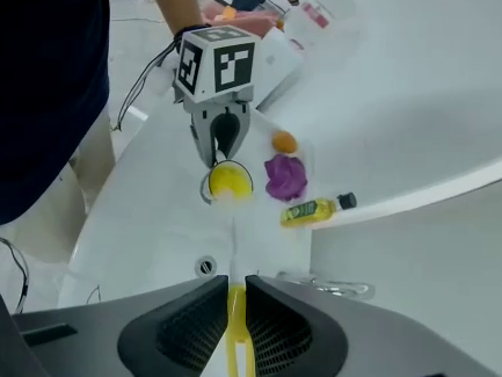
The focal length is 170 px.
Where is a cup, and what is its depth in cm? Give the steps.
Location: (226, 181)
Opposite edges: (223, 160), (228, 196)
Span in pixels = √((228 - 223)² + (196 - 160)²) = 36 px
Actual span ≈ 5.7 cm
Depth = focal length × actual span / span in pixels = 170 × 5.7 / 36 = 26.9 cm
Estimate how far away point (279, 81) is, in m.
1.115
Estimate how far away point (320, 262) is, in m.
0.556
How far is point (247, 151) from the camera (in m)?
0.531
